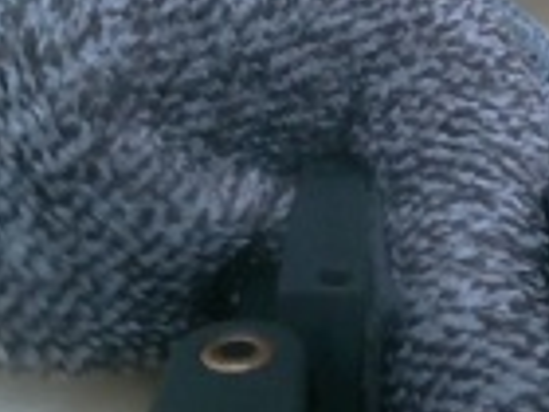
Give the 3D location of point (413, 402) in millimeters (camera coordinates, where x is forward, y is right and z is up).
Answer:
(78, 13, -18)

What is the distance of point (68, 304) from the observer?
3.46 inches

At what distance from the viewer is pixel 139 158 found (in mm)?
88

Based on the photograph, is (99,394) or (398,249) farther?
(99,394)

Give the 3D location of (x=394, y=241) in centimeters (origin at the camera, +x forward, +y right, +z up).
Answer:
(8.8, 1.3, -0.4)

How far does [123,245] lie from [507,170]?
0.041m

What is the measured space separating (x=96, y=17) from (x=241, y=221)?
0.084 ft

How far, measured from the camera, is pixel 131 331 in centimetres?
9.1

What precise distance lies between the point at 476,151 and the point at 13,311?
0.165 feet

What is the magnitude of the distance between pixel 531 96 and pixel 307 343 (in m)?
0.043

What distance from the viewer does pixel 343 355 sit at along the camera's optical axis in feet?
0.238

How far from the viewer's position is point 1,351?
0.292 feet

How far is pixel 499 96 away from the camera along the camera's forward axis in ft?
0.310

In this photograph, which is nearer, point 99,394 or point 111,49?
point 111,49

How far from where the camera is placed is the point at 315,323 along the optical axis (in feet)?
0.237

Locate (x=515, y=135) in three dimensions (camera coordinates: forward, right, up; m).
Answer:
(0.093, 0.027, 0.008)

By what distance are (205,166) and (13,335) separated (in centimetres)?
2.5

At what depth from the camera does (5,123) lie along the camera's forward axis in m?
0.086

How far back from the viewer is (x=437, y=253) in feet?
0.280
